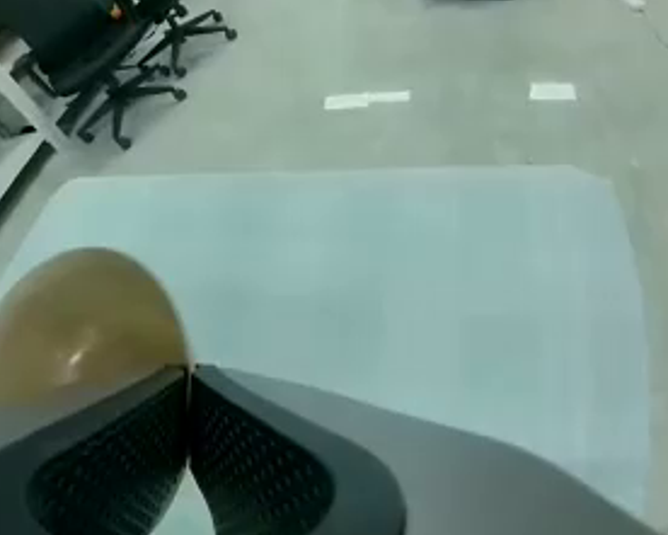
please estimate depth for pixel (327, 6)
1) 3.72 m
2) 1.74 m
2)

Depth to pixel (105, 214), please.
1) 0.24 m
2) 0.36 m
2)

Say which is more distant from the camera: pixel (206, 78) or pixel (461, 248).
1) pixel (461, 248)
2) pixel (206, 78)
2)

